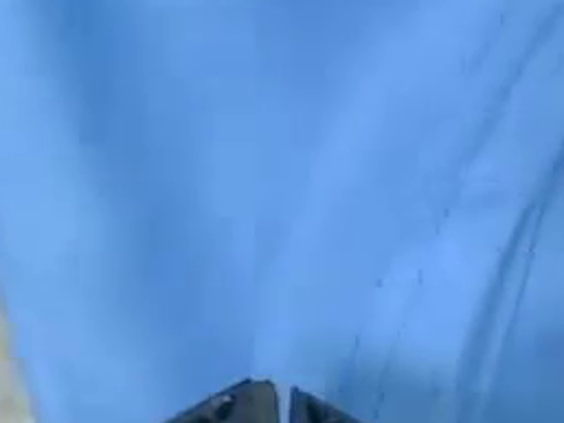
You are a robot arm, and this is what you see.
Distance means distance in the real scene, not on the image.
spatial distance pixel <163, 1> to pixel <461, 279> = 6 centimeters
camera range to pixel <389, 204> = 14 centimeters
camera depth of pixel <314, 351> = 15 centimeters
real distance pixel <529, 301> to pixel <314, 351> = 3 centimeters
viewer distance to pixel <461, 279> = 15 centimeters
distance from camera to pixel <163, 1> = 14 centimeters
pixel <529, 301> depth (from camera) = 15 centimeters
